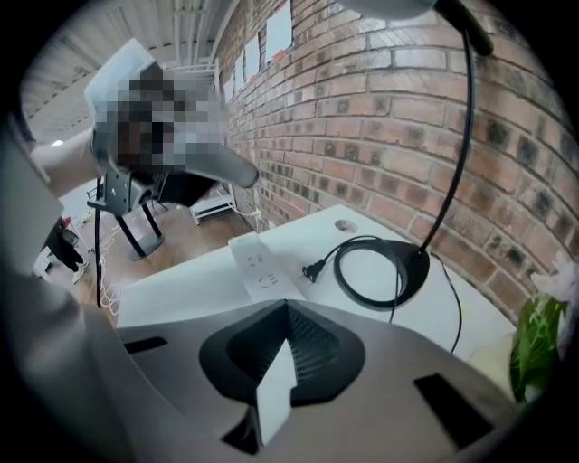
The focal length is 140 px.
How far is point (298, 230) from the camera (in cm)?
30.7
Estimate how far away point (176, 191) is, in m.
0.12
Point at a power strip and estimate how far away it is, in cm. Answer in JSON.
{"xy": [263, 269], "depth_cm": 18.3}
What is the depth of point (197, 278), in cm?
19.9
